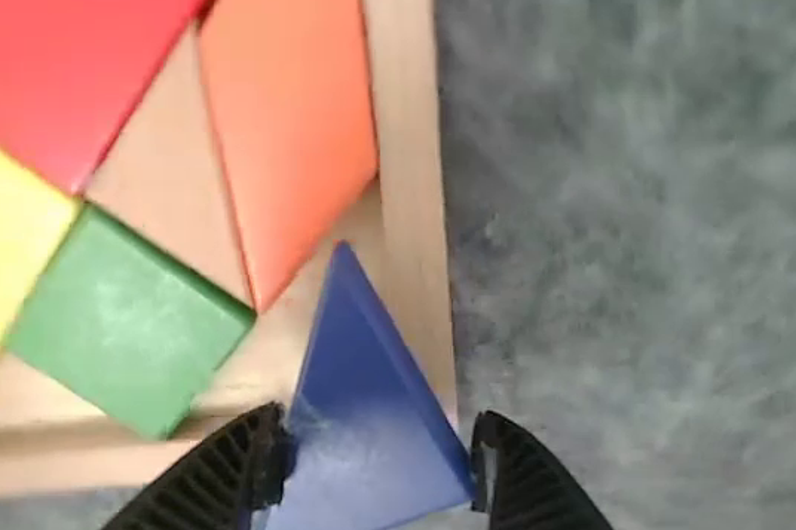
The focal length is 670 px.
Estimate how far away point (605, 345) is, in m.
0.143
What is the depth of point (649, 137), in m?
0.122
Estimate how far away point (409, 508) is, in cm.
12.2
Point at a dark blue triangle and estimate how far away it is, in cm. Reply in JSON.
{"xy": [360, 428], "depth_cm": 11.9}
